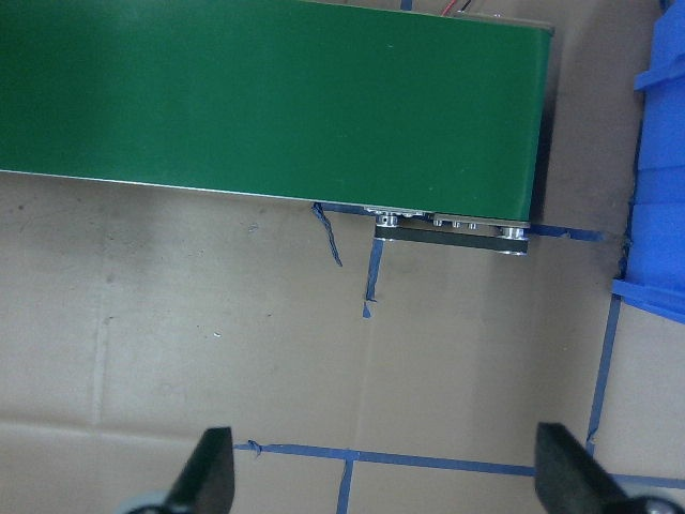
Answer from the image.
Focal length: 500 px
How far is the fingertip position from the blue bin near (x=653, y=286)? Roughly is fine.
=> ~37 centimeters
